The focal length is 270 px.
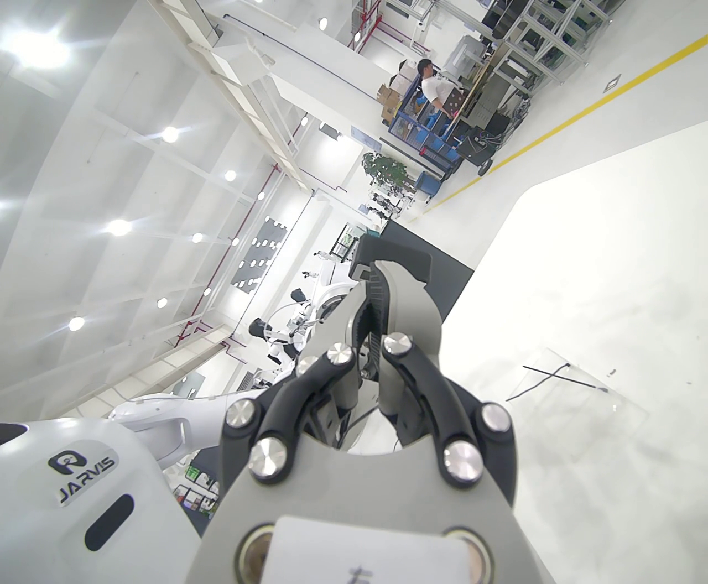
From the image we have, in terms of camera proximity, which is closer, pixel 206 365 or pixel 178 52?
pixel 178 52

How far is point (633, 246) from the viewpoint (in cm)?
35.6

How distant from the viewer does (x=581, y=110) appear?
2088mm

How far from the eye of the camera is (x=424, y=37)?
4639 mm

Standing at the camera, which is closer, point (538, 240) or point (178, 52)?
point (538, 240)

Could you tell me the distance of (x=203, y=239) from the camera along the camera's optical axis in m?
4.830

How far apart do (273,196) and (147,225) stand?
2.978m

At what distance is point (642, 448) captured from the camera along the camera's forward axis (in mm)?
231

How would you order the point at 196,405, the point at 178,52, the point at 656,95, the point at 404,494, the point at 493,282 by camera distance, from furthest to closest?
1. the point at 178,52
2. the point at 656,95
3. the point at 493,282
4. the point at 196,405
5. the point at 404,494

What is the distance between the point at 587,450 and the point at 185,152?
460.9cm

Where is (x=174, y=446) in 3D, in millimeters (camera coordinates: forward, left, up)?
(479, 385, -334)

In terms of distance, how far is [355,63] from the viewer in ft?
11.783

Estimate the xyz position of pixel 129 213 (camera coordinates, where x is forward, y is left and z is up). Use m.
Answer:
(3.146, 3.096, 0.814)

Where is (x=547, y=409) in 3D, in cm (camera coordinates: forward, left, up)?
(34.5, -23.6, -17.6)

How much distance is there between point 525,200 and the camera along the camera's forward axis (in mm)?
719

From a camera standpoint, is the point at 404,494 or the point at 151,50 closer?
the point at 404,494

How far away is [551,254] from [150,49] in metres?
3.888

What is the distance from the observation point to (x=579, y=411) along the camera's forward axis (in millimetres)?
306

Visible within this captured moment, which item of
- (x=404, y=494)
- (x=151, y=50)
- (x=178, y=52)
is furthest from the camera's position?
(x=178, y=52)

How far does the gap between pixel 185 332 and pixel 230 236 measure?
7.924ft

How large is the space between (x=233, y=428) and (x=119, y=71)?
3.785m

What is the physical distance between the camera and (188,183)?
3806mm

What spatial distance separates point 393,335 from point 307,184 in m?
6.533
